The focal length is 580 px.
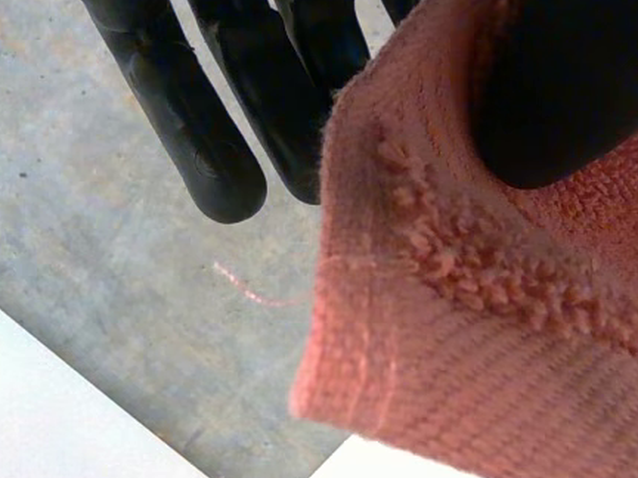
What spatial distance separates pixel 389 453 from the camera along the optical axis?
1.979 feet

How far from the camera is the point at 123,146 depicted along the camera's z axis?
2.112ft

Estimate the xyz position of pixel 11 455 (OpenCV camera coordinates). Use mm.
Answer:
(-258, 182, 525)

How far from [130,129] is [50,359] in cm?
26.2

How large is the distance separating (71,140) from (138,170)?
0.07 meters

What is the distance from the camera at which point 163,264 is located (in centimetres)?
66.8

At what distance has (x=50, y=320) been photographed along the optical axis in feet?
2.21

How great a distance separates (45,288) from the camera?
0.67m

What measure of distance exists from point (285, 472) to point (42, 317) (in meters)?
0.33

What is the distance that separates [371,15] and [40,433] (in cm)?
53.0

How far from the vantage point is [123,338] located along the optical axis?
0.68m

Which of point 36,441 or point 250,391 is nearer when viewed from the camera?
point 36,441

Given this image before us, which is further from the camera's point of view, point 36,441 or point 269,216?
point 269,216

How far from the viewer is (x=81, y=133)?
0.64 m

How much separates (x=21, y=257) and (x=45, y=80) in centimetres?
19.2

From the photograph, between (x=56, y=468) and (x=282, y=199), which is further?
(x=282, y=199)

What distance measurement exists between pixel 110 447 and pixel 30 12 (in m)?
0.45

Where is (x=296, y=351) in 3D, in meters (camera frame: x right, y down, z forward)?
(-0.025, 0.131, 0.691)

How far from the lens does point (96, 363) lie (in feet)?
2.25

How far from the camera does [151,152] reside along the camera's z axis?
646mm

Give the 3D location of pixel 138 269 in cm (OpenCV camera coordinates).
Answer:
(-19.8, 3.3, 66.8)
